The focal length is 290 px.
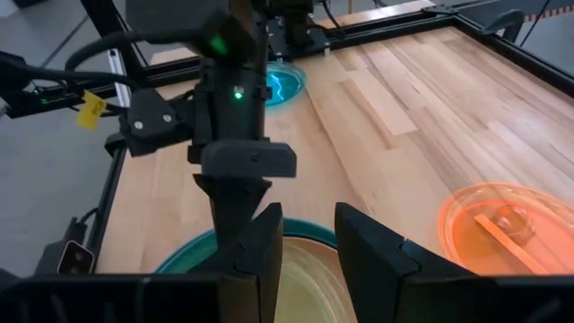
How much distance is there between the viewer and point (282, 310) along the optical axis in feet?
0.910

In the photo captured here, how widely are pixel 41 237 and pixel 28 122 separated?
1.178m

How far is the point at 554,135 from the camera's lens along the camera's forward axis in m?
0.407

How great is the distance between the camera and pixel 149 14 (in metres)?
0.158

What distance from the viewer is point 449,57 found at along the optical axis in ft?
1.905

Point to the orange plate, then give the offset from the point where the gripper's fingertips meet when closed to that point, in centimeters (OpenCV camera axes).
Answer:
[502, 223], offset (23.6, 5.0, 21.7)

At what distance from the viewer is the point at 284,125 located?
19.42 inches

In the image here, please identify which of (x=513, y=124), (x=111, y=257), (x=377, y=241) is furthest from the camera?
(x=513, y=124)

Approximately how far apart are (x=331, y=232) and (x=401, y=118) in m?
0.265

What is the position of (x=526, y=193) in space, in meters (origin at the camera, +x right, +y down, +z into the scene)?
(0.291, 0.036, 0.348)

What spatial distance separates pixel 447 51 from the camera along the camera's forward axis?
598 mm

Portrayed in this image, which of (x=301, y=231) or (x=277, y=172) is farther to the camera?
(x=301, y=231)

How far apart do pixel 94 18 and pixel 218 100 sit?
1.552ft

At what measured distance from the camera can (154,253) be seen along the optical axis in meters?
0.351

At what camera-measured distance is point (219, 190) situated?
0.197 metres

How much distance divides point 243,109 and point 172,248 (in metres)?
0.224

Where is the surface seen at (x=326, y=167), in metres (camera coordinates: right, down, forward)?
(0.059, 0.006, 0.417)

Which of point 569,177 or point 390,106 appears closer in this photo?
point 569,177
